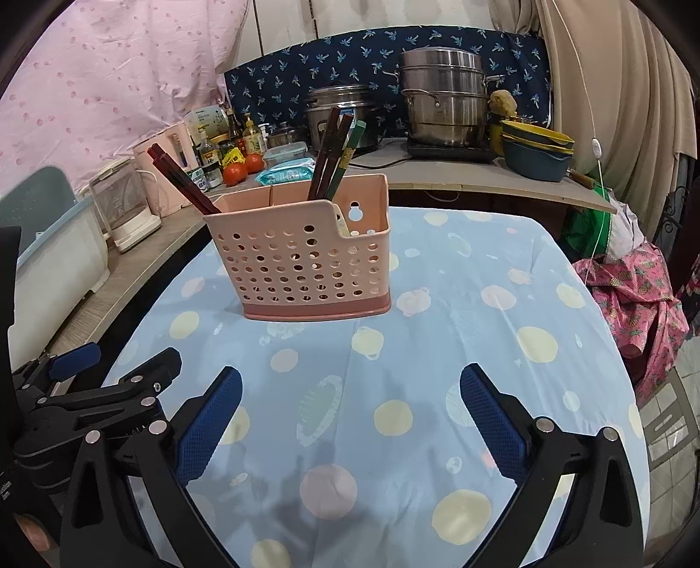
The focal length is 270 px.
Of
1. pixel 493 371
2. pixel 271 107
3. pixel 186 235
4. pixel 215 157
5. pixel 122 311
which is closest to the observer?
pixel 493 371

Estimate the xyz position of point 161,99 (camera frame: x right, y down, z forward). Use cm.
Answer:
(-71.9, -73.5, 62.9)

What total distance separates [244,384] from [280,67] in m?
1.267

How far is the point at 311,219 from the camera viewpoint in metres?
0.234

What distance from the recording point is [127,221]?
49.5 centimetres

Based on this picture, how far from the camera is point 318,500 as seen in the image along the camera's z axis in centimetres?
16.7

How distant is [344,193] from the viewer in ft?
0.921

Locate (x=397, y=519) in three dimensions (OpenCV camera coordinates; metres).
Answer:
(0.034, 0.170, 0.149)

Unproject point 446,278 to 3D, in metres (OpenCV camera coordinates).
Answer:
(0.127, -0.020, 0.348)

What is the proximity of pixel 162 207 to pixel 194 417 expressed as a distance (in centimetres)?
77.5

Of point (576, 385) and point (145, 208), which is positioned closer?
point (576, 385)

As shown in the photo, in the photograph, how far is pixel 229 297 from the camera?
0.362m

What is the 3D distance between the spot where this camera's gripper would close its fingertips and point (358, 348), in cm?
15.1

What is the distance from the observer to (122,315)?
0.341 m

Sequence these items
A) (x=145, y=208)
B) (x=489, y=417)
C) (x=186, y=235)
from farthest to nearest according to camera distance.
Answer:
(x=145, y=208), (x=186, y=235), (x=489, y=417)

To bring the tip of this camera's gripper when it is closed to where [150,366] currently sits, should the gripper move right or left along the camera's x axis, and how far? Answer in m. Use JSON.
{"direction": "left", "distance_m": 0.112}

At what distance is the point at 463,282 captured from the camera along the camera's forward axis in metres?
0.339

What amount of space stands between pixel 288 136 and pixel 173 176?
3.104 feet

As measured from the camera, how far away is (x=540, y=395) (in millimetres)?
203

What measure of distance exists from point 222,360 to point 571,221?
0.997m

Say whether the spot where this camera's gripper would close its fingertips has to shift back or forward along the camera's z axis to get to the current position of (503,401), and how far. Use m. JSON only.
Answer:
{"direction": "back", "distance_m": 0.057}

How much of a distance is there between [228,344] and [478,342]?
0.286m

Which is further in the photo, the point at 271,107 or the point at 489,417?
the point at 271,107

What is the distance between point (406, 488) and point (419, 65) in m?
0.891

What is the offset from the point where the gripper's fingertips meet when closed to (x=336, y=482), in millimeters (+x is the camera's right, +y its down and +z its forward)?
(-13, 114, 49)

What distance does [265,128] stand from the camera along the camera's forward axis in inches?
41.26

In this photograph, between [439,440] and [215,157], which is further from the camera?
[215,157]
